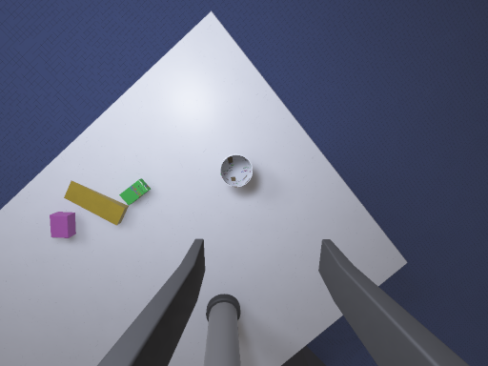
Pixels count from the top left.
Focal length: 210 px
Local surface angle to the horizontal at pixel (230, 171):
1 deg
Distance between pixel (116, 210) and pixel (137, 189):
7.0cm
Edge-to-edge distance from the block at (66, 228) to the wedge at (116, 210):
2.1cm
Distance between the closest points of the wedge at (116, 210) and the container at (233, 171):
23.4cm
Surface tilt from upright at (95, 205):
81 deg
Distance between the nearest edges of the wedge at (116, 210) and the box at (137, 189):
1.0cm
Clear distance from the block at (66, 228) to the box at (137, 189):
11.9cm
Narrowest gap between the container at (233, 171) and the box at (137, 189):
17.0cm
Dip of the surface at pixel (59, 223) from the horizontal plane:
0 deg
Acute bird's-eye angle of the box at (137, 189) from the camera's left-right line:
37 deg
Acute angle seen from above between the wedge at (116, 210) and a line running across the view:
28 deg
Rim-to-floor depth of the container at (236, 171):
5.9cm
